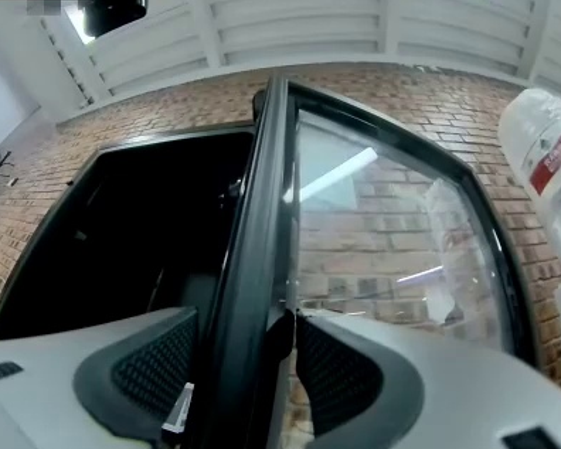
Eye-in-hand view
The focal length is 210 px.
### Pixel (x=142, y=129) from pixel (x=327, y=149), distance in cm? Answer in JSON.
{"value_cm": 130.6}

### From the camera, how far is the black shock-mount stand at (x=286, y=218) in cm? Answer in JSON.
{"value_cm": null}

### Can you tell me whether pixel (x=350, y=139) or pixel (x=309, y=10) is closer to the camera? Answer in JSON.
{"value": "pixel (x=350, y=139)"}

